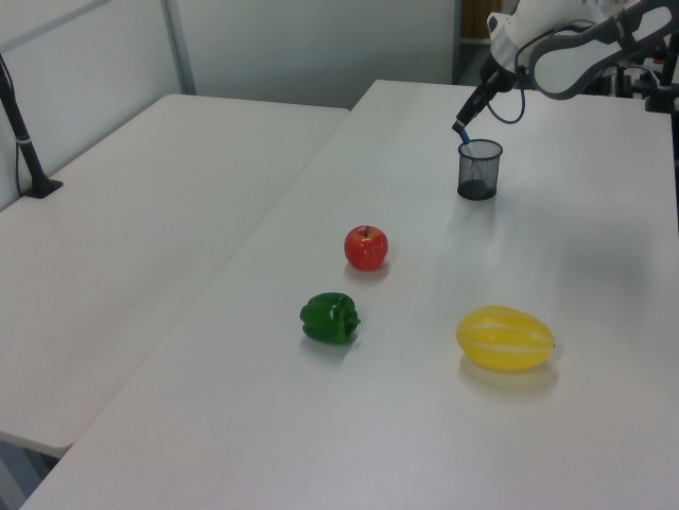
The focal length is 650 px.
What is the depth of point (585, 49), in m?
0.966
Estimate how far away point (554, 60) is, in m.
0.992
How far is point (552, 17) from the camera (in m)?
1.046
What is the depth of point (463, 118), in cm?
123.7
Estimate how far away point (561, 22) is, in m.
1.055
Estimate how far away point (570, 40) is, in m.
0.978
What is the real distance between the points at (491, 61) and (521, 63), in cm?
6.0
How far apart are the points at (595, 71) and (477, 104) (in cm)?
25.3
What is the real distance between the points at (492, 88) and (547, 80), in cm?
18.7
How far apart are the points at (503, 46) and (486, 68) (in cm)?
6.2
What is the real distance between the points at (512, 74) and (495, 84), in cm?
3.4
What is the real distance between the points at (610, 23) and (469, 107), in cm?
31.6
